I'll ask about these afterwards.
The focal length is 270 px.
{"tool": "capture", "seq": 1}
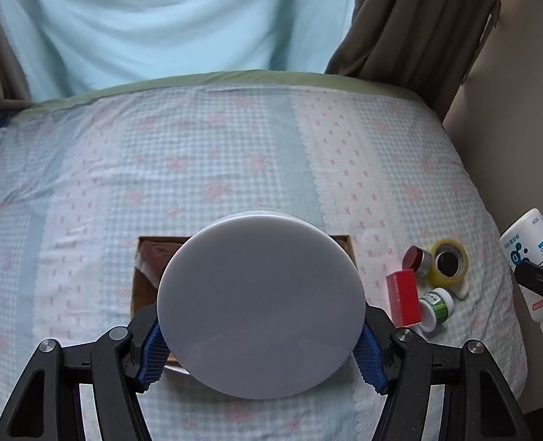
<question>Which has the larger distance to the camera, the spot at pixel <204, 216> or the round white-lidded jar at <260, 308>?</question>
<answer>My answer is the spot at pixel <204, 216>.</answer>
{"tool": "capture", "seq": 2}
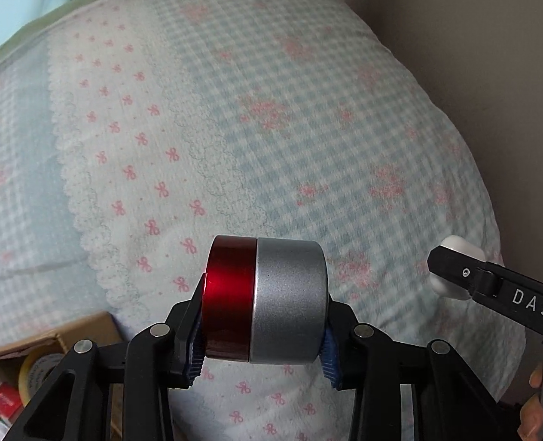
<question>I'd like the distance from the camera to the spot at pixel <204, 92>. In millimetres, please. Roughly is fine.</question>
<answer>That's 261 millimeters.</answer>
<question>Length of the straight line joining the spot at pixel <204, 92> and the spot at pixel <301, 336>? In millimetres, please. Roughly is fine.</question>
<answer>267 millimeters or so.</answer>
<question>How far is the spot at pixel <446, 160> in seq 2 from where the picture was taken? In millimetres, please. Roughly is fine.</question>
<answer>Roughly 305 millimeters from the viewpoint.</answer>
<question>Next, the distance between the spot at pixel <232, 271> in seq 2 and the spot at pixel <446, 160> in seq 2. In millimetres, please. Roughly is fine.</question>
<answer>Roughly 354 millimeters in a straight line.</answer>
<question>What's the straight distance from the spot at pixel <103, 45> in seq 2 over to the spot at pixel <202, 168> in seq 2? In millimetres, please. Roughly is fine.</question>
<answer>Roughly 246 millimeters.</answer>
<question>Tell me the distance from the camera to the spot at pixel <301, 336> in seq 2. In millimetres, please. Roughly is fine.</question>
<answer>Somewhere near 82 millimeters.</answer>
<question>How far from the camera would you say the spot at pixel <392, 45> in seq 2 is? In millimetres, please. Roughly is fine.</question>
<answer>Looks like 472 millimeters.</answer>
